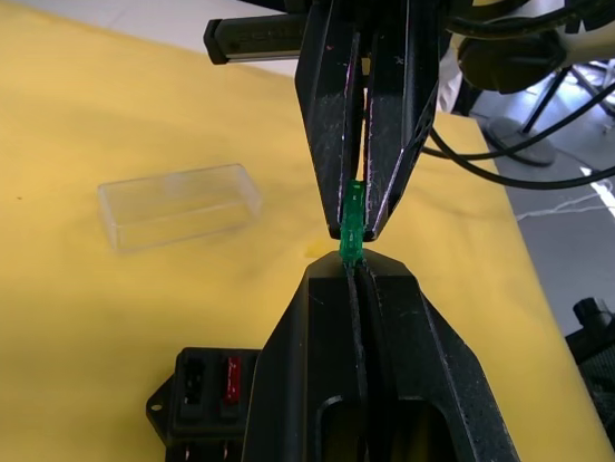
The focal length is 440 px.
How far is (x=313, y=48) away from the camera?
0.347 feet

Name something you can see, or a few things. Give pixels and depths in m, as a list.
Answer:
- green fuse (351,222): 0.090 m

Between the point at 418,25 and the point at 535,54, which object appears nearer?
the point at 418,25

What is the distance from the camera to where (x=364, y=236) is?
0.094 m

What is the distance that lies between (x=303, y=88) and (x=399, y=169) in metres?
0.031

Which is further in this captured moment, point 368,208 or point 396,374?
point 368,208

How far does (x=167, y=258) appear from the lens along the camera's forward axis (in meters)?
0.257

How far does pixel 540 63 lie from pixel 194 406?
0.265m

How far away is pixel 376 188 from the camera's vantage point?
8.8 cm

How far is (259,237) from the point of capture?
286mm

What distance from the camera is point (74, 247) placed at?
0.251 m

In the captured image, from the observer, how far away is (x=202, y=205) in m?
0.293

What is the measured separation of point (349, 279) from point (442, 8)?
78 mm

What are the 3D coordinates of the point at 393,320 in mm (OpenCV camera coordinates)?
(13, 14, 68)

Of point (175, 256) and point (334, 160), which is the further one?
point (175, 256)

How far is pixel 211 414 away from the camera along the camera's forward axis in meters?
0.172

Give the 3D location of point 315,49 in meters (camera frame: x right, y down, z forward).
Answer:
(0.002, -0.043, 0.105)

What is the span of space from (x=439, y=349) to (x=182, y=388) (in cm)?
14.1
